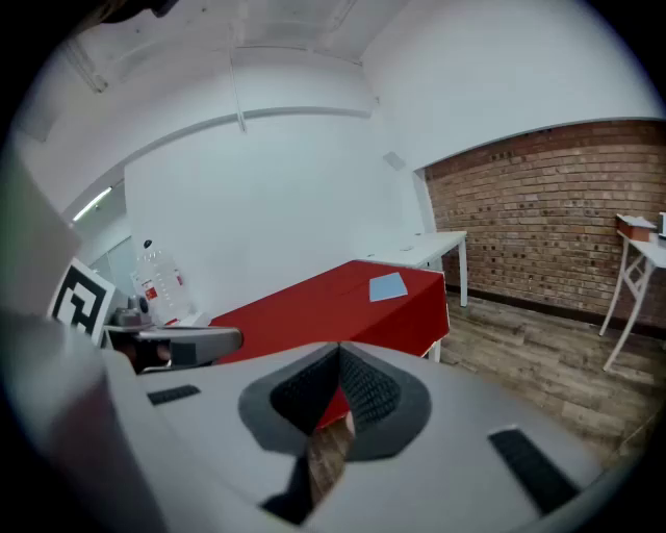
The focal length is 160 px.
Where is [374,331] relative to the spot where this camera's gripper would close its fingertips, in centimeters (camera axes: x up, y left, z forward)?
(-16.9, -13.3, 38.2)

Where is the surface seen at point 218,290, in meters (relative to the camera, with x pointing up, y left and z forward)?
(-0.186, 0.829, 0.943)

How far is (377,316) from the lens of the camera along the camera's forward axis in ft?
1.696

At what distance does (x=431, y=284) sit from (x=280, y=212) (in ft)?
3.451

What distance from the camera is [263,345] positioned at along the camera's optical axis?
1.754 feet

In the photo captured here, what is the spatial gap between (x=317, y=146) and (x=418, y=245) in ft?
3.906

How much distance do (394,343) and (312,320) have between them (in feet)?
1.099

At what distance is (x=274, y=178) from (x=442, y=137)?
1.490 m

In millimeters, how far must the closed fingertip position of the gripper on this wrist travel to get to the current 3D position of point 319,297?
730

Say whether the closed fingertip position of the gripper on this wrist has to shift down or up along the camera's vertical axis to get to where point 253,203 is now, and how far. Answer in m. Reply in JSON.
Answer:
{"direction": "up", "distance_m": 0.487}

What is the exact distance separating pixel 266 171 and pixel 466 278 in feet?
6.514

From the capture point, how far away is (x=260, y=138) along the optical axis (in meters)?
0.961

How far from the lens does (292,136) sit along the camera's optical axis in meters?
1.059

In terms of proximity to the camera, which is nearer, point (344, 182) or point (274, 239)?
point (274, 239)

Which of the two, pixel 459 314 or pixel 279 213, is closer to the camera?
pixel 279 213

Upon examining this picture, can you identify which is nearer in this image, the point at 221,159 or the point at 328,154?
the point at 221,159

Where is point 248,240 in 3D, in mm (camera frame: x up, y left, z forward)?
(165, 616, 1009)

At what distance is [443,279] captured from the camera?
25.32 inches

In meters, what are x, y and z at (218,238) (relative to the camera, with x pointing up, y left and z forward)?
(0.176, 0.811, 0.923)

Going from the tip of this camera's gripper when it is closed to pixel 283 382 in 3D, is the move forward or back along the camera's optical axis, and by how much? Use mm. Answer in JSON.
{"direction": "back", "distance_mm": 53}

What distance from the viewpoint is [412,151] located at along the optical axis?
1323mm

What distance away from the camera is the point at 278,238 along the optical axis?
1.094m

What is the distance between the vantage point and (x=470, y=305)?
1.328 m

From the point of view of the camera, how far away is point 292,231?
1.134 meters

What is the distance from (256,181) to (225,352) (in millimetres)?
1198
